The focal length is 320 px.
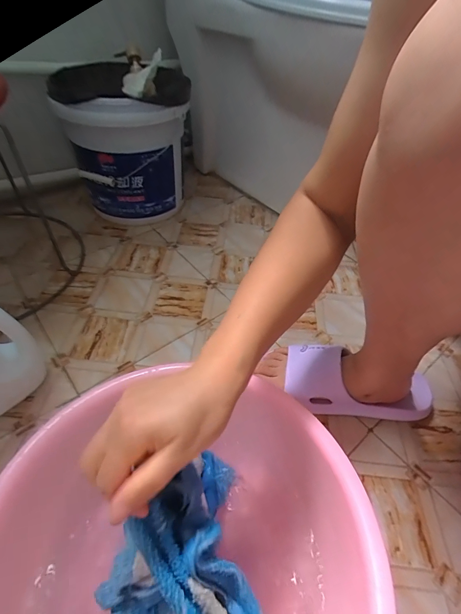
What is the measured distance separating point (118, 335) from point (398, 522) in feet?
1.531

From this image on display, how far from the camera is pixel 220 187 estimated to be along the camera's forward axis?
87.7cm

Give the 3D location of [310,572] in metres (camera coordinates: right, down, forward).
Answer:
(0.080, 0.265, 0.318)

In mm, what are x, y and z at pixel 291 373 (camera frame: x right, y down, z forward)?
(87, 96, 459)

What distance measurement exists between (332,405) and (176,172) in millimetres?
577

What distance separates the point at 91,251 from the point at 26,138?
23.3 cm

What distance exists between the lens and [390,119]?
161 millimetres

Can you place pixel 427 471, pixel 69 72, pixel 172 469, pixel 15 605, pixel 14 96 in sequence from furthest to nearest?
pixel 69 72 → pixel 14 96 → pixel 427 471 → pixel 15 605 → pixel 172 469

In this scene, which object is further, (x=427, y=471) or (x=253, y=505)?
(x=427, y=471)

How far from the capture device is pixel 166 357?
52.4 cm

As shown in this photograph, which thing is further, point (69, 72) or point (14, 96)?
point (69, 72)

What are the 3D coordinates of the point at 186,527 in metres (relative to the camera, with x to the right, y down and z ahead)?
(-0.034, 0.174, 0.251)

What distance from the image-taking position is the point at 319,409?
1.479 feet

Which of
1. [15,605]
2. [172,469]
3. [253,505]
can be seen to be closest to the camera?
[172,469]

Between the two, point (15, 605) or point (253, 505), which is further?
point (253, 505)

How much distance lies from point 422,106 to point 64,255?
25.69 inches

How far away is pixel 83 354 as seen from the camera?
1.682 feet

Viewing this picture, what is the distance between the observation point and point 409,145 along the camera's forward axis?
155 mm

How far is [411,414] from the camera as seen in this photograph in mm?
454

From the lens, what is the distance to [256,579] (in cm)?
32.7

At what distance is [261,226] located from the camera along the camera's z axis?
2.587 ft

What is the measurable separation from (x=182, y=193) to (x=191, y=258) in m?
0.201

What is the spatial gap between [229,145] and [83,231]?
0.521 meters
